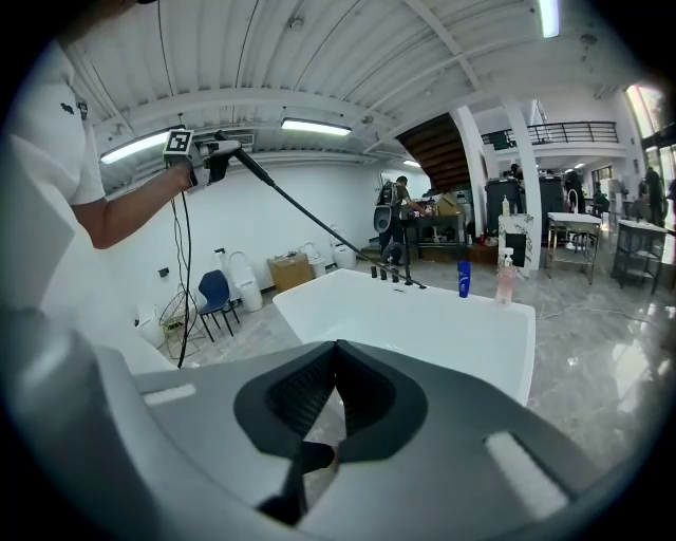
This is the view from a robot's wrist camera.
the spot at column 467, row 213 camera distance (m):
2.58
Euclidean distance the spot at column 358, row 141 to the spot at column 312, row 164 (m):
1.25
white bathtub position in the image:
column 421, row 322
